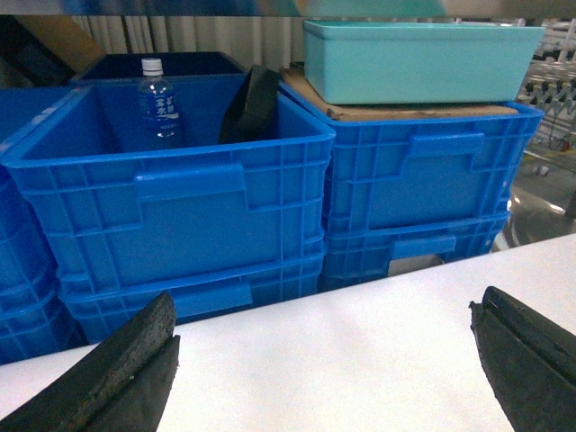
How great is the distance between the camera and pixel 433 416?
0.34 metres

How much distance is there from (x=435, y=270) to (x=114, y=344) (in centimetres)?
50.8

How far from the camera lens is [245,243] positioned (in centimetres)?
42.3

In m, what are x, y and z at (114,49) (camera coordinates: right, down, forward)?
(-0.805, -0.777, 1.605)

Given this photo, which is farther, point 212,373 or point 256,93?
point 256,93

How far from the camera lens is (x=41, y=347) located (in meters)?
0.41

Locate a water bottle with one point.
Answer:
(159, 100)

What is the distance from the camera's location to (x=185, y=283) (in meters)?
0.41

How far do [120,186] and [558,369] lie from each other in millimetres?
356

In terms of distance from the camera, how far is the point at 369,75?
0.50 m

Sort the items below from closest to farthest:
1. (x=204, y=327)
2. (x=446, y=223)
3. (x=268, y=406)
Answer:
(x=268, y=406), (x=204, y=327), (x=446, y=223)

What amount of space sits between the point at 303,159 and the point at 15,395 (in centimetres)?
36.7

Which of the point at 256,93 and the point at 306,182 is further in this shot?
the point at 256,93

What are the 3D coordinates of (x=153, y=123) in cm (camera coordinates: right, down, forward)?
(-24.7, -17.5, 62.7)

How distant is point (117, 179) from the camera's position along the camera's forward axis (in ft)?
1.12

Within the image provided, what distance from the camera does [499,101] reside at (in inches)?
21.62

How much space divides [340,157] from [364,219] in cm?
10.0

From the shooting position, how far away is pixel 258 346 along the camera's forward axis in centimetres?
40.5
